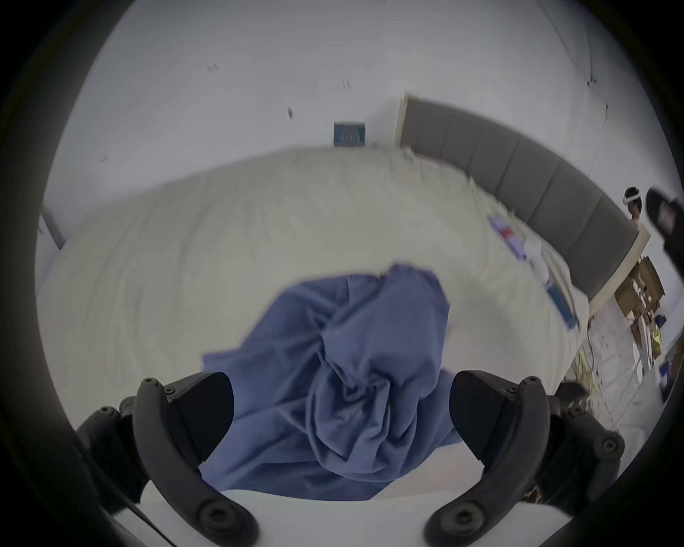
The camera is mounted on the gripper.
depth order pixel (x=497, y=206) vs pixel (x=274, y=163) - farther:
pixel (x=274, y=163)
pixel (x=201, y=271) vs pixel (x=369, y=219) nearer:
pixel (x=201, y=271)
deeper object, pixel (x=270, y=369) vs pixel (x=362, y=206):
pixel (x=362, y=206)
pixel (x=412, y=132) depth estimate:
81 cm
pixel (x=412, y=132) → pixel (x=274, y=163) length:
69 cm
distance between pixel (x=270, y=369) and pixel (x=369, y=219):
35 cm
